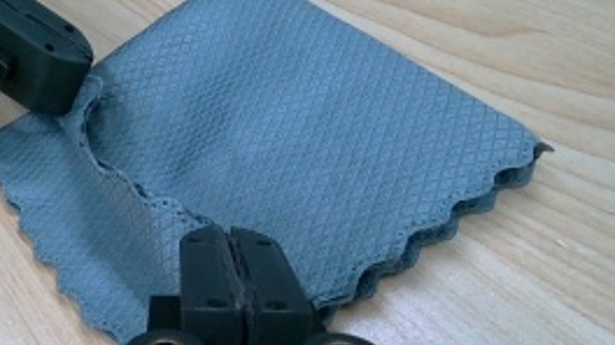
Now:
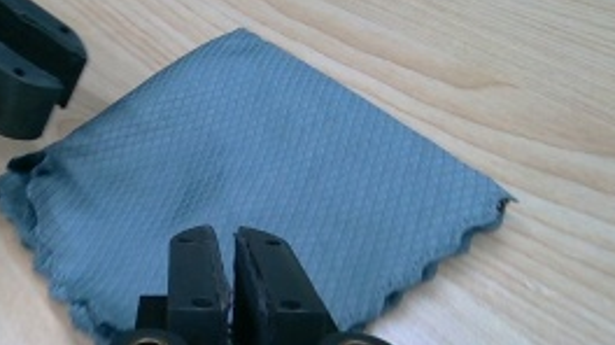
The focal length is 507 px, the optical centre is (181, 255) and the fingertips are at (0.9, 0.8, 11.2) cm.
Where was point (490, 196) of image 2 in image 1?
[525, 140]
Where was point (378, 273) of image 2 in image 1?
[400, 213]
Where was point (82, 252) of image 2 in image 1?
[74, 210]
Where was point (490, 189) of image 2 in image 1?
[524, 134]
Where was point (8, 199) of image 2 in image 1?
out of view
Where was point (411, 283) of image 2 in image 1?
[436, 225]
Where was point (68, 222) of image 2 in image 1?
[62, 179]
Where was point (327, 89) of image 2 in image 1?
[341, 32]
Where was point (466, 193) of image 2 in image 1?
[499, 135]
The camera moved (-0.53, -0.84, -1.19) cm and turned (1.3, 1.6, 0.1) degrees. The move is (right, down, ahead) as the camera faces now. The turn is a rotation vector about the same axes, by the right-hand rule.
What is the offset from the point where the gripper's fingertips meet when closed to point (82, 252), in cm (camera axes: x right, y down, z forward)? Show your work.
Same point in image 1: (74, 210)
Lens distortion: small
With the camera's turn undone = (74, 210) rotated by (-1.3, -1.6, -0.1) degrees = (59, 222)
Disparity in y = 222 - 252 = -30 px
Pixels from centre = 222 - 255 = -33 px
Depth = (focal length * move down - pixels from centre * move ahead) / disparity = (507 * (-0.84) - (-33) * (-1.19)) / (-30) = (-425.88 - 39.27) / (-30) = -465.15 / (-30) = 15.5 cm
Right of the camera = (x - centre x) * depth / focal length = (82 - 181) * 15.5 / 507 = -3.0 cm
Down from the camera = (y - centre y) * depth / focal length = (252 - 255) * 15.5 / 507 = -0.1 cm
From the fingertips = (right, down, depth) - fingertips = (-3.0, -0.1, 15.5) - (0.9, 0.8, 11.2) = (-3.9, -0.9, 4.3) cm
If I closed now, would that point be between the fingertips? no
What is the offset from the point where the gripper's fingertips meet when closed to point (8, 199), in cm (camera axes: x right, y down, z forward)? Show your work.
Same point in image 1: out of view, so can't triangulate
Depth by eye: about 17.4 cm
Right of the camera = (x - centre x) * depth / focal length = (8 - 181) * 17.4 / 507 = -5.9 cm
Down from the camera = (y - centre y) * depth / focal length = (199 - 255) * 17.4 / 507 = -1.9 cm
From the fingertips = (right, down, depth) - fingertips = (-5.9, -1.9, 17.4) - (0.9, 0.8, 11.2) = (-6.8, -2.7, 6.2) cm
If I closed now, would that point be between the fingertips? no
